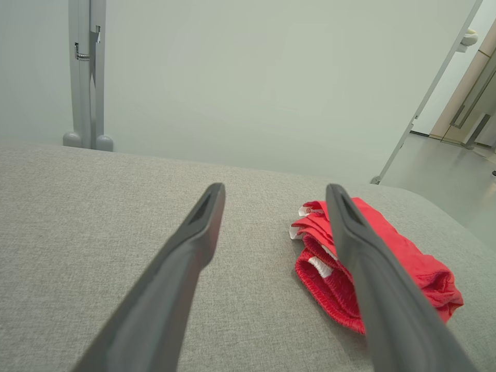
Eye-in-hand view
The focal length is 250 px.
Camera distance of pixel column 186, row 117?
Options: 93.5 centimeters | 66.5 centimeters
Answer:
66.5 centimeters
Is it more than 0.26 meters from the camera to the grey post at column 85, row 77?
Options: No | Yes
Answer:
Yes
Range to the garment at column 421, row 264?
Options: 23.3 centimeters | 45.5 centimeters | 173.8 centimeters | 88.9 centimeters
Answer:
23.3 centimeters
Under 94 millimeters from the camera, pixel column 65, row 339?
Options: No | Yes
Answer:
No
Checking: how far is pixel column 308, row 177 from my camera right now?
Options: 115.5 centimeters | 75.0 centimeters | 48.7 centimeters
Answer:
48.7 centimeters
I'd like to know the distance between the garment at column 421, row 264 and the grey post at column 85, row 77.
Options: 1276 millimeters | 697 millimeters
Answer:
697 millimeters
